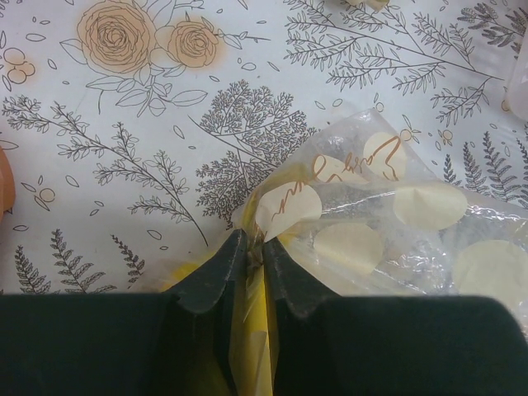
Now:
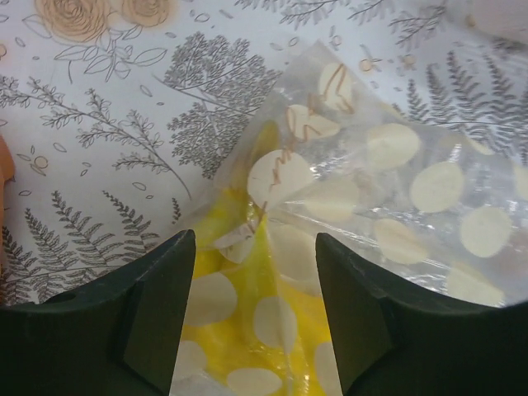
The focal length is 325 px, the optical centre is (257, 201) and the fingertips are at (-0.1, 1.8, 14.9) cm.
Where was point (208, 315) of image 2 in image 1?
out of view
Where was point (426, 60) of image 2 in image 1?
[463, 138]
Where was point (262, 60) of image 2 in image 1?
[304, 117]
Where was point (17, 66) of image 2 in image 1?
[43, 88]
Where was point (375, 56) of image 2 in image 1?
[415, 127]
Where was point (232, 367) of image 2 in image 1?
out of view
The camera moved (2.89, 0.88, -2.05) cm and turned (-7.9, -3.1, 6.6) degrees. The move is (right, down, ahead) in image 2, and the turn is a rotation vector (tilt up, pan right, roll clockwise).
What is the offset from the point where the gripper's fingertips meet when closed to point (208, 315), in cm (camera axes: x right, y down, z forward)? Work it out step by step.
In image 1: out of view, so can't triangulate
Estimated depth ≈ 16.1 cm
Right of the camera = (x - centre x) * depth / focal length = (208 - 257) * 16.1 / 325 = -2.4 cm
Down from the camera = (y - centre y) * depth / focal length = (315 - 201) * 16.1 / 325 = 5.6 cm
Offset = (right, down, depth) - fingertips = (-2.4, 5.6, 16.1) - (-0.1, 1.8, 14.9) = (-2.3, 3.8, 1.2) cm
If I closed now, would that point be between the fingertips? no
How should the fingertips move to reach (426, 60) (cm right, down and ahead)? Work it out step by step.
In image 1: (463, 138)
Lens distortion: small
With the camera's turn undone = (463, 138) rotated by (7.9, 3.1, -6.6) degrees = (486, 60)
Parallax in x = 486 - 426 = 60 px
Pixels from centre = 486 - 257 = 229 px
Depth = (focal length * move right - pixels from centre * move ahead) / parallax = (325 * 2.89 - 229 * (-2.05)) / 60 = (939.25 - (-469.45)) / 60 = 1408.7 / 60 = 23.5 cm
Right of the camera ≈ 12.4 cm
Down from the camera ≈ -10.3 cm
Offset = (right, down, depth) - fingertips = (12.4, -10.3, 23.5) - (-0.1, 1.8, 14.9) = (12.5, -12.1, 8.6) cm
If I closed now, would that point be between the fingertips? no
